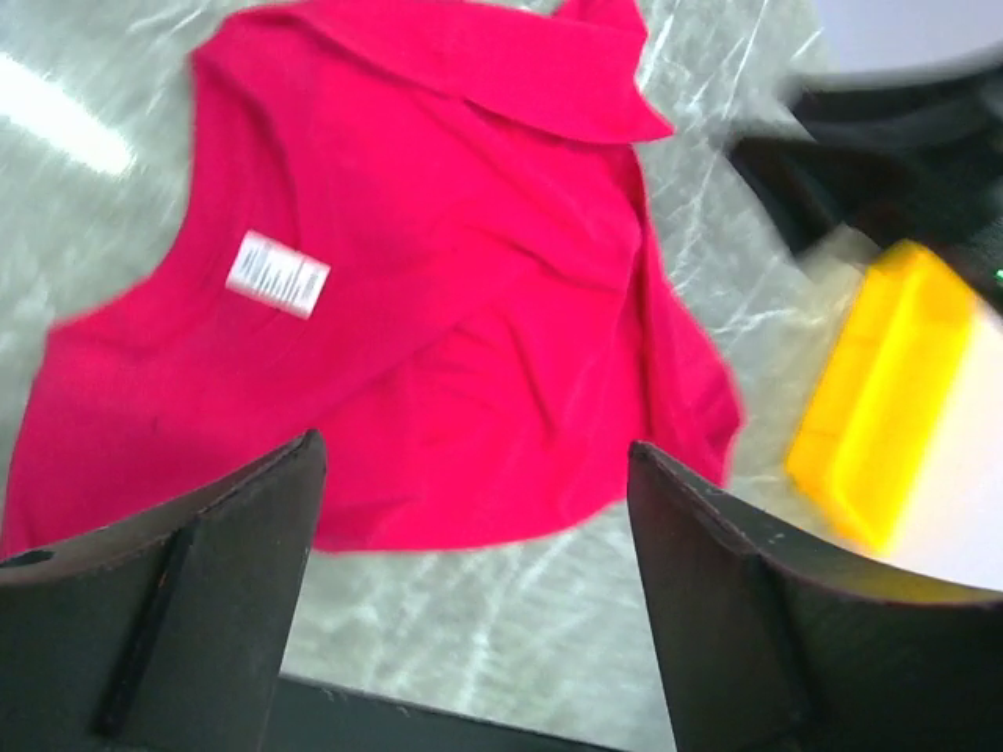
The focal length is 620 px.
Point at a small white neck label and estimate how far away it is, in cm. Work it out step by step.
Position in the image: (270, 273)
Edges: (237, 257), (320, 293)
Size in the image = sqrt((320 - 237)^2 + (293 - 257)^2) = 90 px
Real size: about 4.3 cm
Distance = focal length * real size / size in the image = 620 * 4.3 / 90 = 29.6 cm
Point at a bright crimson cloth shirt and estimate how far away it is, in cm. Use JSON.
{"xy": [496, 336], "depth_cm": 40.5}
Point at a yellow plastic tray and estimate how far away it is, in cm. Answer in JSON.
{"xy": [831, 453], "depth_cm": 66.0}
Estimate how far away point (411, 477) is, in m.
0.358
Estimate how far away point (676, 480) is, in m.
0.114
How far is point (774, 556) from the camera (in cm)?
8.0
